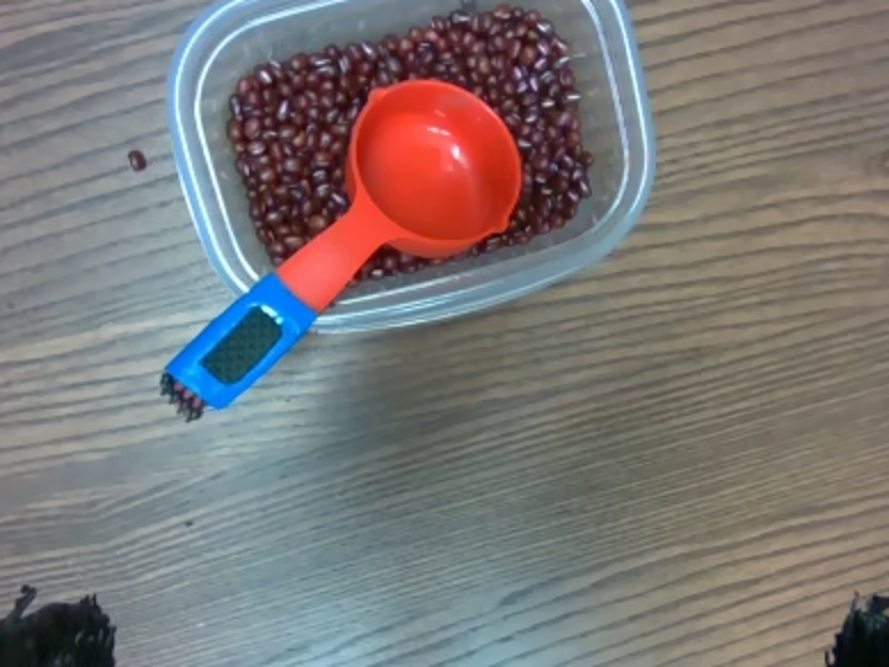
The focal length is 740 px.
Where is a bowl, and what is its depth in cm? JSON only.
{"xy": [316, 7], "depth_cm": 24.6}
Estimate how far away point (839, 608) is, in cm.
38.2
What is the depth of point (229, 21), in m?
0.235
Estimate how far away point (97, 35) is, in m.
0.297
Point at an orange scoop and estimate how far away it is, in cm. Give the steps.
Pixel: (433, 167)
Edges: (345, 177), (473, 243)
Span in pixels = √((473 - 345)² + (243 - 177)²) = 144 px
Actual span ≈ 5.0 cm
Distance = focal length · actual span / span in pixels = 740 · 5.0 / 144 = 25.7 cm
